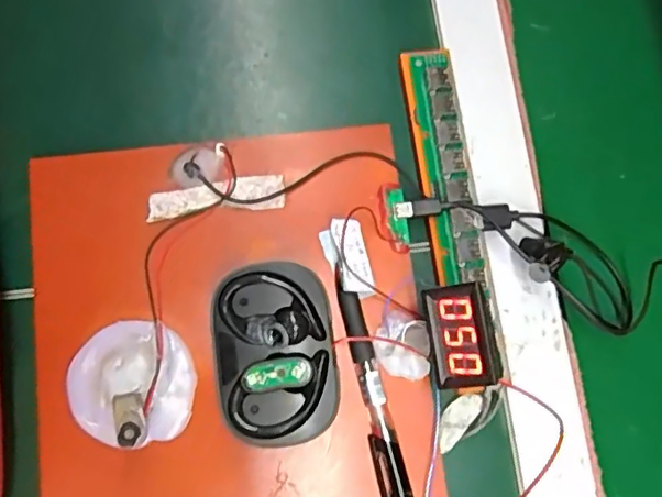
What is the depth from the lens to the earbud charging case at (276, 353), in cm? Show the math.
Edge pixels: (261, 263), (287, 446)
True size parallel to the image plane ≈ 9.3 cm
Size in pixels = √((287 − 261)² + (446 − 263)²) = 185 px
Focal length ≈ 630 px
Depth = focal length × true size / size in pixels = 630 × 9.3 / 185 = 31.7 cm
